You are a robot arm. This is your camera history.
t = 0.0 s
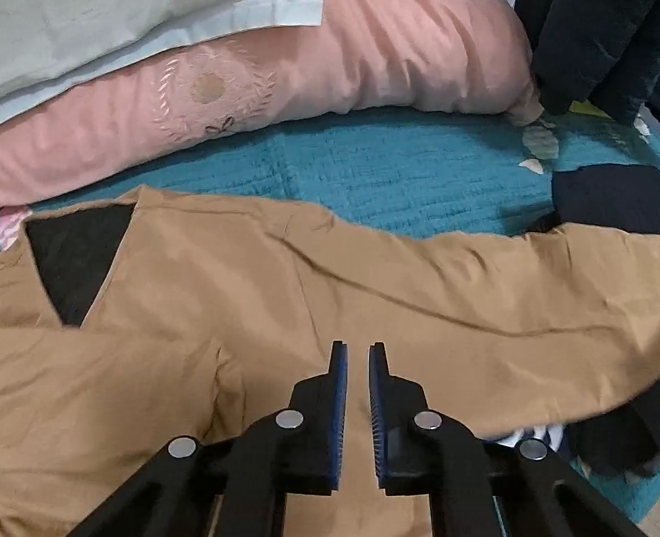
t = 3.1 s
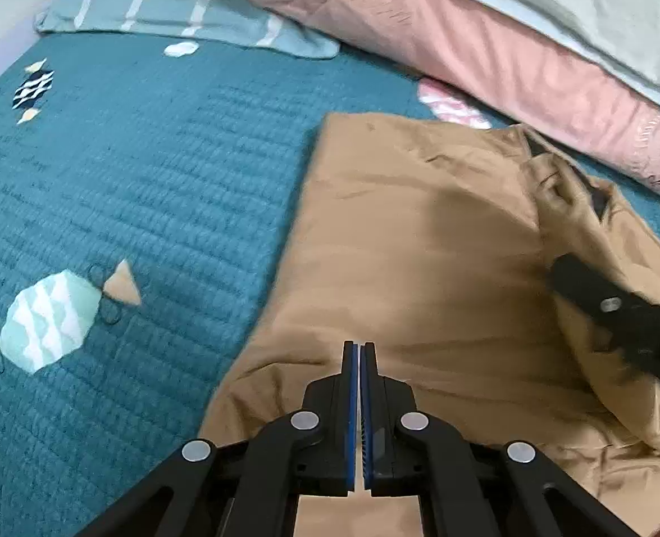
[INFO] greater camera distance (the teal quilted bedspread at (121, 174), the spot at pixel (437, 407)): the teal quilted bedspread at (121, 174)
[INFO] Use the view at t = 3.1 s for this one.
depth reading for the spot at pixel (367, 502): 140mm
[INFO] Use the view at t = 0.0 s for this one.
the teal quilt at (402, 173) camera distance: 359mm
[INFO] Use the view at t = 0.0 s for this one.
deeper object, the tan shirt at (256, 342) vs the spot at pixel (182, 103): the spot at pixel (182, 103)
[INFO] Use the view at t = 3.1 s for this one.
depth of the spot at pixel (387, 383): 95mm
